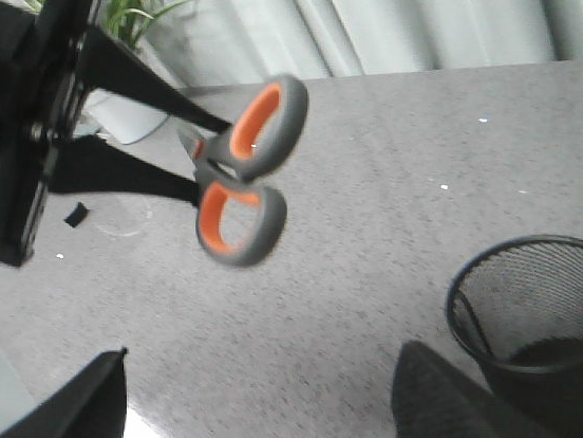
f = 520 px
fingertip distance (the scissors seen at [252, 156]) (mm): 108
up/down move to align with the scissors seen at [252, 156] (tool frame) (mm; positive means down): -31
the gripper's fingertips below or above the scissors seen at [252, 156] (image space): below
